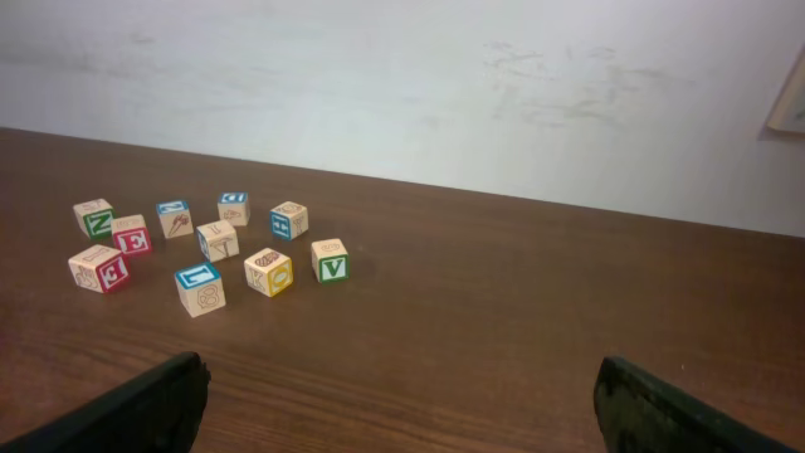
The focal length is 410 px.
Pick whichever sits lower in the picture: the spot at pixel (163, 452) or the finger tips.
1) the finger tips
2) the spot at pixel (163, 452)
2

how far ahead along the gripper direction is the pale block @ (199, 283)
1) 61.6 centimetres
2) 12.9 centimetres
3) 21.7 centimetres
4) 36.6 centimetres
3

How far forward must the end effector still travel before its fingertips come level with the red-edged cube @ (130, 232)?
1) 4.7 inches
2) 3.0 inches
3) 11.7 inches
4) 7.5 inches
3

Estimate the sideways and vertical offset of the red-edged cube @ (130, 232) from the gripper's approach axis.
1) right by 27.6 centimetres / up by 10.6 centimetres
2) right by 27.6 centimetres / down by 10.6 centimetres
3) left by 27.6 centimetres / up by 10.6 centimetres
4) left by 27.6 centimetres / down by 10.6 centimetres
4

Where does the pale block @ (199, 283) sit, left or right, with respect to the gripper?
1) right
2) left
2

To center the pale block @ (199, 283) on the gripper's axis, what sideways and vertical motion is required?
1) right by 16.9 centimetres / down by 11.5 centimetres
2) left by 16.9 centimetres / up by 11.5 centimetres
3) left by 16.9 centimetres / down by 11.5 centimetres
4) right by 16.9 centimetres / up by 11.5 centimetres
3

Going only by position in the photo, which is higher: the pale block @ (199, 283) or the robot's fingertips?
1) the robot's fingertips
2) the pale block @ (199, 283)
2

